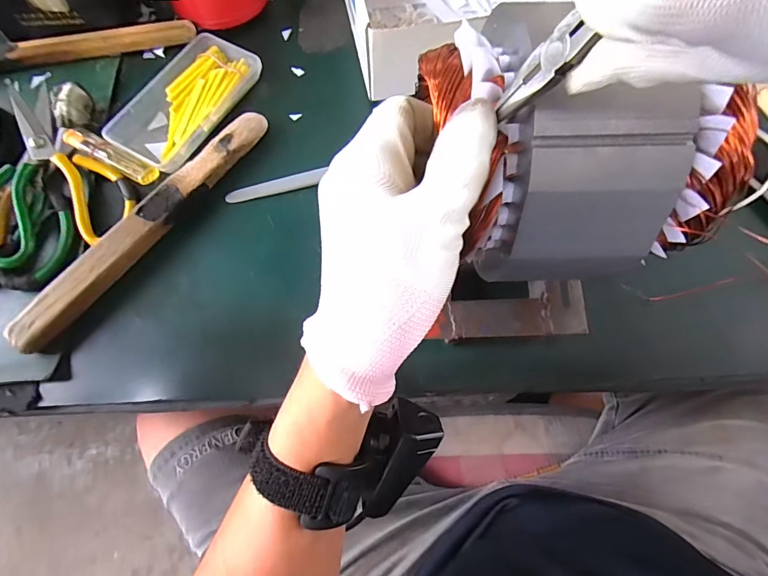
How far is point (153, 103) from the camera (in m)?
0.39
